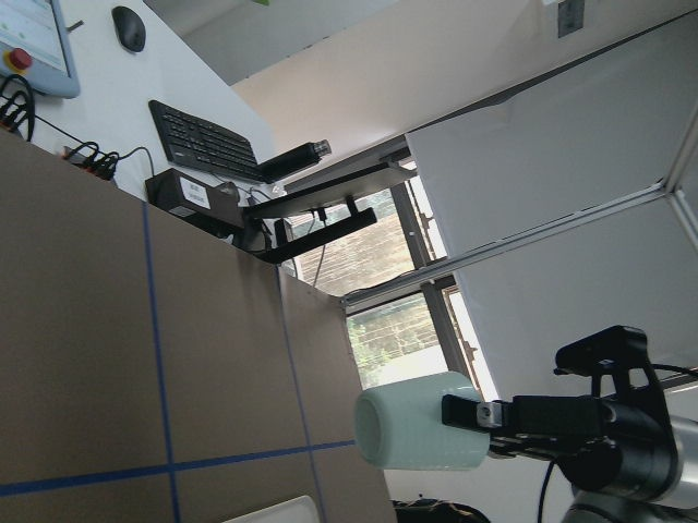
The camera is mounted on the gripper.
The distance from the camera to the spot at (537, 230) is 1.33 m.
The depth of the spot at (345, 389) is 1.27 m.
How much farther the spot at (257, 45) is than the spot at (390, 284) from the camera: 0.93 m.
The actual distance between the spot at (257, 45) and the spot at (345, 389) is close to 1.77 m.
In this image, the depth of the spot at (350, 394) is roughly 1.30 m.
The spot at (325, 211) sits 1.40 m from the camera.
